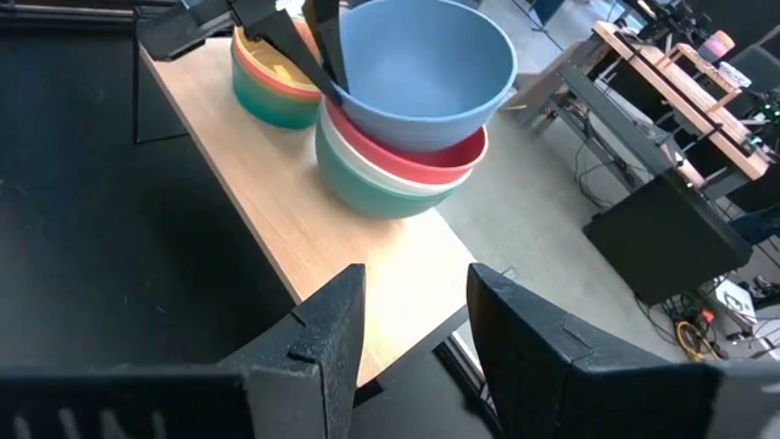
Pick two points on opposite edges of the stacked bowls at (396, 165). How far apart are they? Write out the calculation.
Physical span ≈ 12.9 cm
Opposite edges: (316, 151), (467, 179)
Span in pixels = √((467 - 316)² + (179 - 151)²) = 154 px
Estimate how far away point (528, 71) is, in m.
3.516
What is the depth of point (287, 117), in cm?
39.9
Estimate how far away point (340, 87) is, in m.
0.282
